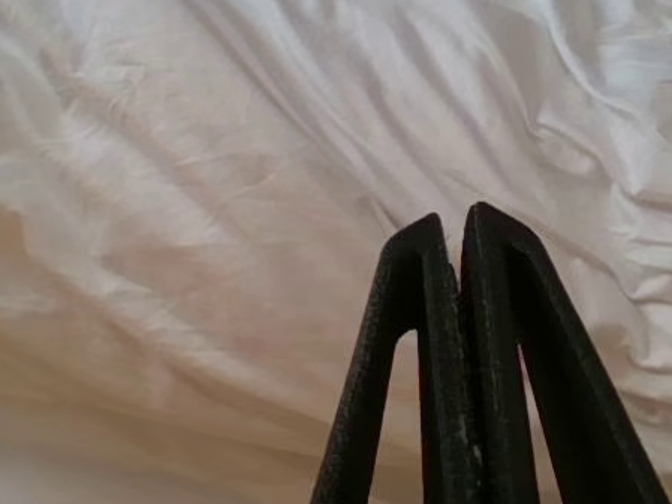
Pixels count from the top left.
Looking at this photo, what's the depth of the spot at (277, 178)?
40 cm
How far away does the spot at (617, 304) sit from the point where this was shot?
40 cm
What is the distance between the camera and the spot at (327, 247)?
39 cm
